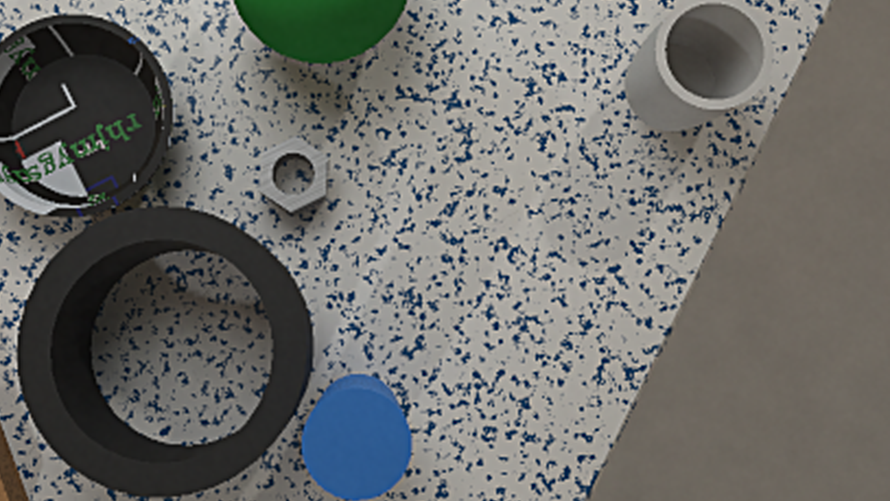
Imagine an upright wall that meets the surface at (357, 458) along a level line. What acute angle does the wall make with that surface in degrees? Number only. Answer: 90
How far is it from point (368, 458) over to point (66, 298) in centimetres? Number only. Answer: 12
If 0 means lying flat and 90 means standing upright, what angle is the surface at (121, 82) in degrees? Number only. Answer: 1
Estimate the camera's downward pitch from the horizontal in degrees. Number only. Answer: 83
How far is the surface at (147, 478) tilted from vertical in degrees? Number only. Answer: 90
